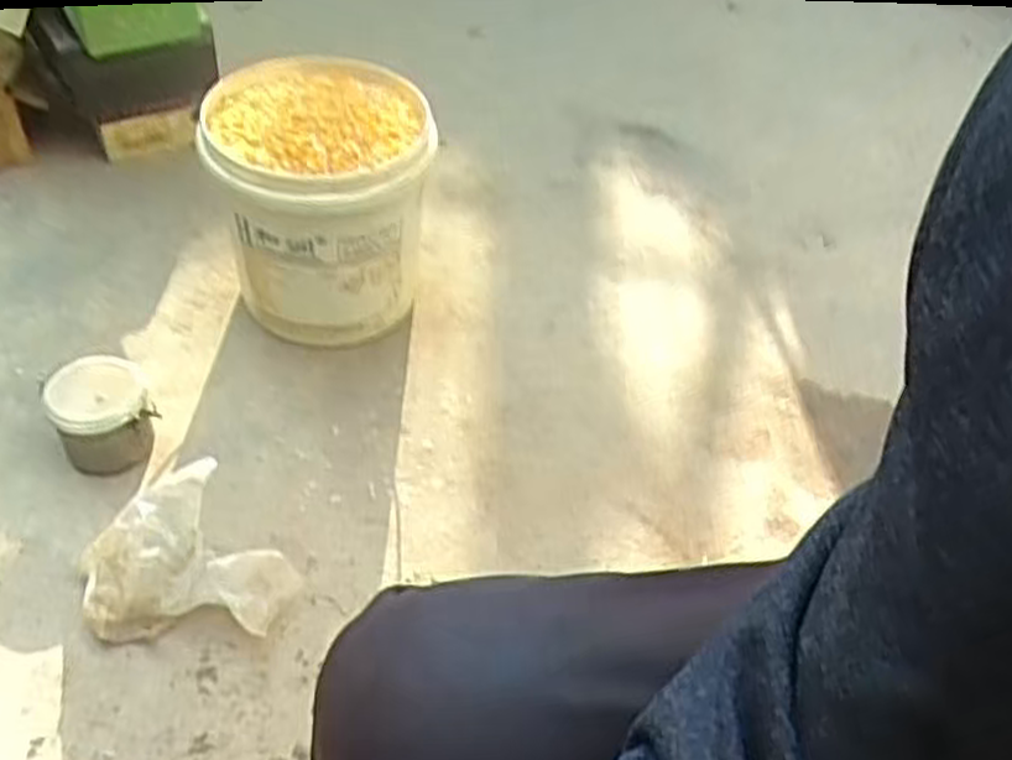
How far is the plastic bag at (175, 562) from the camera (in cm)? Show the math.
Opposite edges: (83, 571), (298, 571)
Physical size ≈ 20.2 cm
Apparent size = 298 - 83 = 215 px
Focal length ≈ 990 px
Distance = focal length * physical size / apparent size = 990 * 20.2 / 215 = 93.0 cm
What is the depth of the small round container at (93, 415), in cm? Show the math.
Opposite edges: (76, 358), (131, 467)
Physical size ≈ 13.3 cm
Apparent size = sqrt((131 - 76)^2 + (467 - 358)^2) = 122 px
Distance = focal length * physical size / apparent size = 990 * 13.3 / 122 = 107.9 cm
